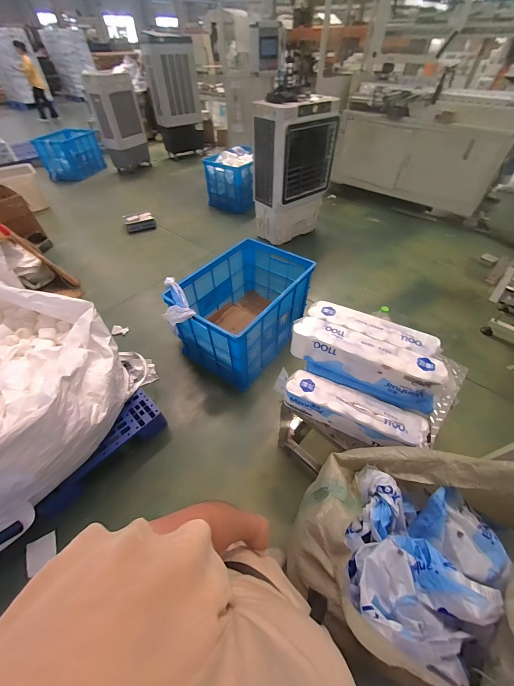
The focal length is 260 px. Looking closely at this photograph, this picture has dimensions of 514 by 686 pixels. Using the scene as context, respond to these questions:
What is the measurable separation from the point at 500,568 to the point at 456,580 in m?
0.112

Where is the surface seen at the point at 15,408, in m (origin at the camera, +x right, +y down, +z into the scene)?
(-0.897, 0.245, 0.974)

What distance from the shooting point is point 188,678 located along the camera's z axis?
4.42 inches

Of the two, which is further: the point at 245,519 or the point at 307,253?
the point at 307,253

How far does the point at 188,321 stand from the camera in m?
1.424

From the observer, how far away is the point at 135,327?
6.529 feet

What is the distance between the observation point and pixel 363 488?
70.1 cm

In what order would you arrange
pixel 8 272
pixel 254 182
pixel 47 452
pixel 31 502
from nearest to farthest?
pixel 47 452, pixel 31 502, pixel 8 272, pixel 254 182

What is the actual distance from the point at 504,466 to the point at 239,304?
1.750m

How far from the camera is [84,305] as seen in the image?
137.3cm

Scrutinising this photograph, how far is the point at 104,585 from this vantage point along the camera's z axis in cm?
12.8

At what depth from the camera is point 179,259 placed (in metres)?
2.616

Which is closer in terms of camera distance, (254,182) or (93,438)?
(93,438)

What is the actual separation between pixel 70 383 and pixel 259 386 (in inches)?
36.69

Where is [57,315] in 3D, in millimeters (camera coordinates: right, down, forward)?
(-1081, -151, 1418)

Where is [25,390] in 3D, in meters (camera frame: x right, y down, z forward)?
(-0.931, 0.190, 1.051)

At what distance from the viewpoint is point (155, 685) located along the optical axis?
0.101 metres

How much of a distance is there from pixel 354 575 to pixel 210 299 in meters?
1.559

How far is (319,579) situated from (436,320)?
2163mm

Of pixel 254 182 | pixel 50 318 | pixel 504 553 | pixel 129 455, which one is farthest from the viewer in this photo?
pixel 254 182

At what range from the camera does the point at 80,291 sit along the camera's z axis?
2285mm

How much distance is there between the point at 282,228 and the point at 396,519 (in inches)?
95.49
